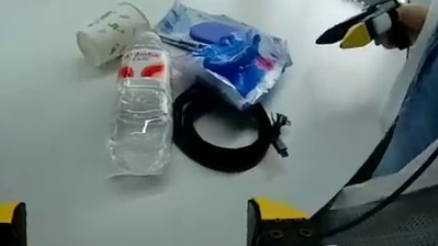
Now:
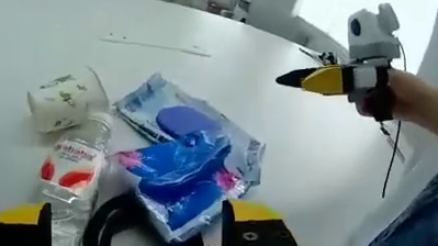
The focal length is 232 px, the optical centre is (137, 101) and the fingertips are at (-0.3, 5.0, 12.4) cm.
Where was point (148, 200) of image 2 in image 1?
[216, 74]
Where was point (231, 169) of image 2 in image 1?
[265, 56]
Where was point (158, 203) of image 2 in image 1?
[223, 76]
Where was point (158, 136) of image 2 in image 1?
[197, 45]
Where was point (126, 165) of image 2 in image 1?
[187, 56]
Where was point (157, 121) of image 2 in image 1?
[191, 36]
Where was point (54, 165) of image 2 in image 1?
[131, 67]
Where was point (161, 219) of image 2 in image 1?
[231, 85]
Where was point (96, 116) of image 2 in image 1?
[145, 35]
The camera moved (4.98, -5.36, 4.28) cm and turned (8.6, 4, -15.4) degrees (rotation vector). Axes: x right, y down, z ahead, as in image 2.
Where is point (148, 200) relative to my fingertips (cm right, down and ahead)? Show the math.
Same point in image 1: (216, 74)
Lens distortion: too large to triangulate
Estimated depth ~ 17.3 cm
Right of the camera ~ 0.9 cm
Down from the camera ~ 7.9 cm
Offset = (right, down, depth) - fingertips = (0.9, 7.9, 17.3) - (-0.3, 5.0, 12.4) = (1.2, 2.9, 4.9) cm
If I closed now, would that point be between the fingertips? no
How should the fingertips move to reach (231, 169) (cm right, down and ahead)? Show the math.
Same point in image 1: (265, 56)
Lens distortion: too large to triangulate
Estimated depth ~ 24.7 cm
Right of the camera ~ 11.0 cm
Down from the camera ~ 7.9 cm
Offset = (right, down, depth) - fingertips = (11.0, 7.9, 24.7) - (-0.3, 5.0, 12.4) = (11.3, 2.9, 12.3) cm
If I closed now, would that point be between the fingertips? no
